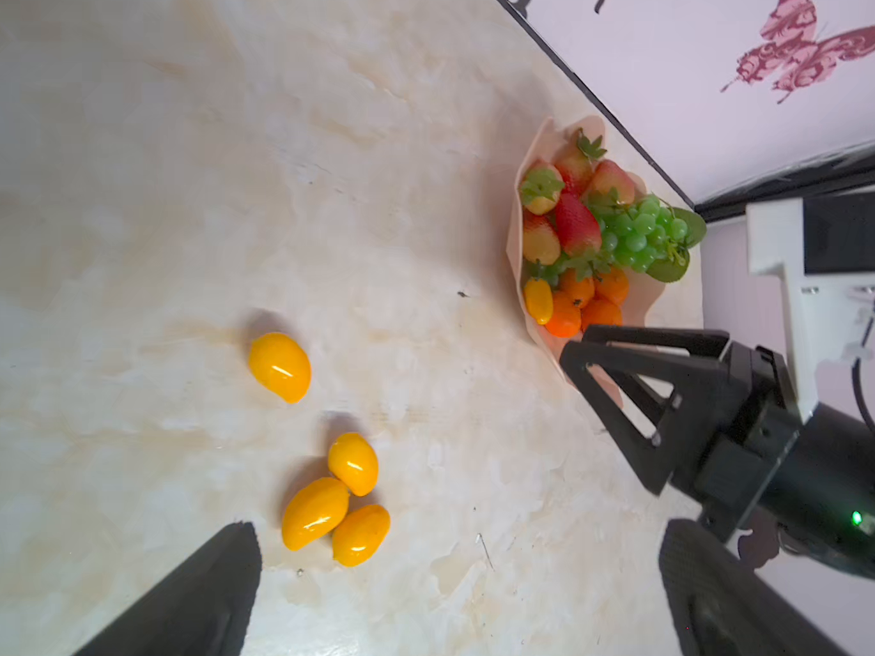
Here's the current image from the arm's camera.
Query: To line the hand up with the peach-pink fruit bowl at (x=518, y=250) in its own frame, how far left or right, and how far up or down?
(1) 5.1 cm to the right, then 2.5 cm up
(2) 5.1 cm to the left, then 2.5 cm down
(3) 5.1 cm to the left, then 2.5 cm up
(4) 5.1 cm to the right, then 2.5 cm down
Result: 4
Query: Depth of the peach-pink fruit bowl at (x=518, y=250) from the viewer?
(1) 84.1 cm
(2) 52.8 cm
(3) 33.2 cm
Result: 3
